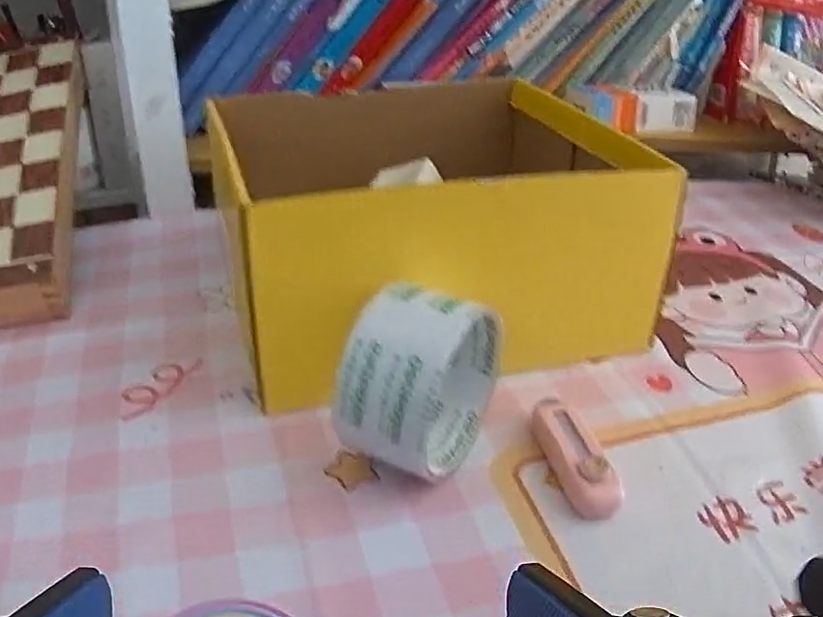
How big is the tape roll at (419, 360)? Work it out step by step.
Actual size: about 7.5 cm
Opposite edges: (387, 463), (443, 295)
Size in the image = sqrt((443 - 387)^2 + (463 - 295)^2) = 177 px
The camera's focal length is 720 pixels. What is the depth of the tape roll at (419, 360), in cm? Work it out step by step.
Depth = focal length * actual size / size in the image = 720 * 7.5 / 177 = 30.5 cm
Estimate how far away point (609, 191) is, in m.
0.33
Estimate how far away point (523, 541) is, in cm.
30.2
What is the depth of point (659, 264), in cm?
37.1
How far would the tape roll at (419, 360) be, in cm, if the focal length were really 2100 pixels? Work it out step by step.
Depth = focal length * actual size / size in the image = 2100 * 7.5 / 177 = 89.0 cm
